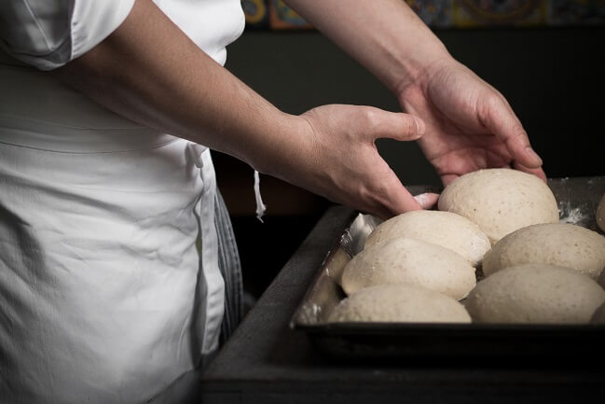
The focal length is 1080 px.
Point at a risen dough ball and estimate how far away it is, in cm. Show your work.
Pixel: (399, 306)
Opposite edges: (336, 306), (464, 308)
Apparent span = √((464 - 336)² + (308 - 306)²) = 128 px
Physical span ≈ 11.0 cm
Depth = focal length × physical span / apparent span = 1080 × 11.0 / 128 = 92.8 cm
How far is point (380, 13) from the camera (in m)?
1.362
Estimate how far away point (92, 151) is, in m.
1.097
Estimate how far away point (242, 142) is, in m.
1.085
